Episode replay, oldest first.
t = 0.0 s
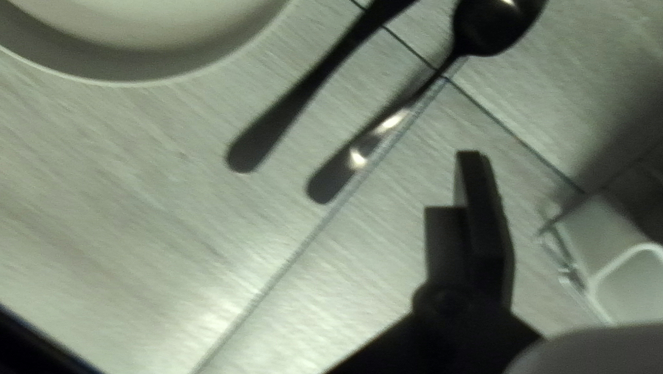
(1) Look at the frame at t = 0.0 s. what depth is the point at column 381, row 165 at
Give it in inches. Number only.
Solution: 16.0
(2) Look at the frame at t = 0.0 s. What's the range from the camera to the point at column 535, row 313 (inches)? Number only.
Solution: 16.7
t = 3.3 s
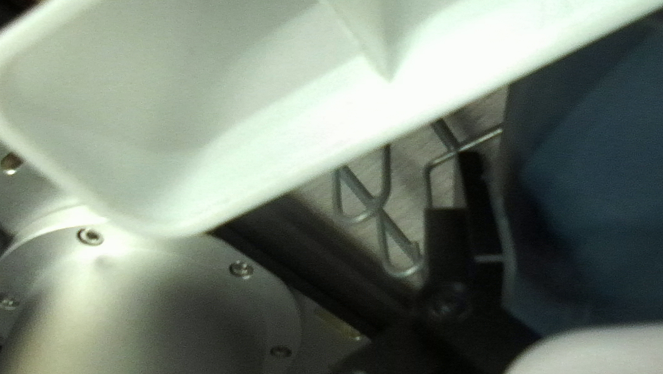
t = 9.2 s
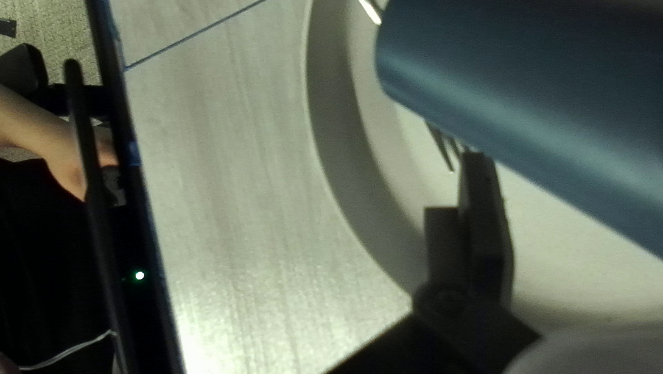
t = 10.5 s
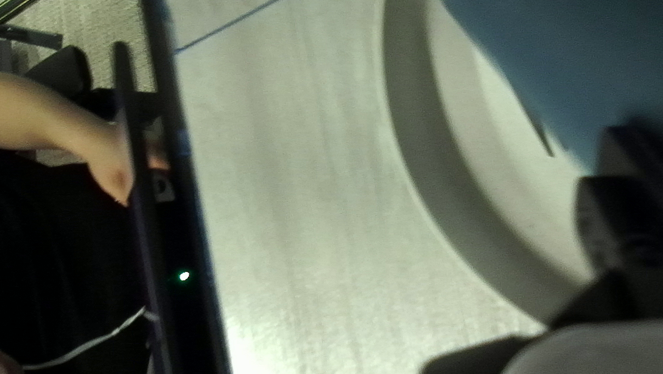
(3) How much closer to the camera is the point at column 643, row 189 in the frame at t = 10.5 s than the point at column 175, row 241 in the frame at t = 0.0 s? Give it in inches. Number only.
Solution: 12.4
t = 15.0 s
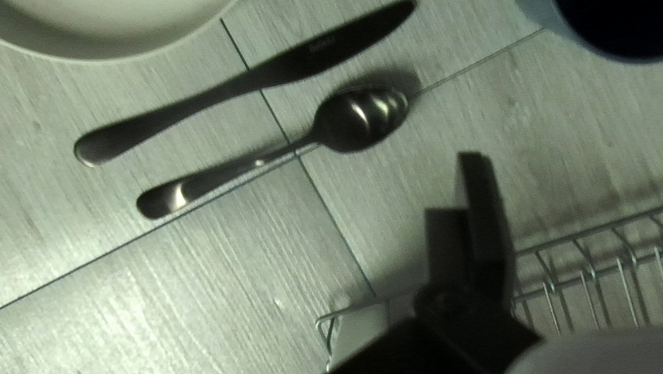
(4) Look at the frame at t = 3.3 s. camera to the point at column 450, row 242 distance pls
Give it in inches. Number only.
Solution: 5.0
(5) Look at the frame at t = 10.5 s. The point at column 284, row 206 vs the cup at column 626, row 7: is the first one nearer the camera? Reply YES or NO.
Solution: NO
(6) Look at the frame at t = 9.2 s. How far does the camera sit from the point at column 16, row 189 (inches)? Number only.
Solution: 36.9
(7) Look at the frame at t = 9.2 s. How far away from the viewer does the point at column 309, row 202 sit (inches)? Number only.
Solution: 13.9
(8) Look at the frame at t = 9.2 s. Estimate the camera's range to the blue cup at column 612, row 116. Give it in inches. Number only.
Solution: 7.0
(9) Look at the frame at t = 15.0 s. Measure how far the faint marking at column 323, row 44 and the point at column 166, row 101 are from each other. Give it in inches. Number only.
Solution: 4.3
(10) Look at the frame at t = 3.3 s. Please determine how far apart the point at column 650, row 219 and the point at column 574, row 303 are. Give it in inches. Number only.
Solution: 1.1
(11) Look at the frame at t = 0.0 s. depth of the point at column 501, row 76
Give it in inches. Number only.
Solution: 15.0
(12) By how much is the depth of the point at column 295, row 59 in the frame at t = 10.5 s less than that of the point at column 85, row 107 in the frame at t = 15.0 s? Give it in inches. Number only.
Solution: 4.2
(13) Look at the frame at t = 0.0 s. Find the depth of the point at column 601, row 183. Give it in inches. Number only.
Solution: 15.4
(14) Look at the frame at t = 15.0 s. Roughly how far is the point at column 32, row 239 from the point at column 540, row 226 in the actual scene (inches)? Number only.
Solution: 13.7
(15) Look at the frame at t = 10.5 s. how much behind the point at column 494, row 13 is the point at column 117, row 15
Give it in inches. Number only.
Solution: 86.6
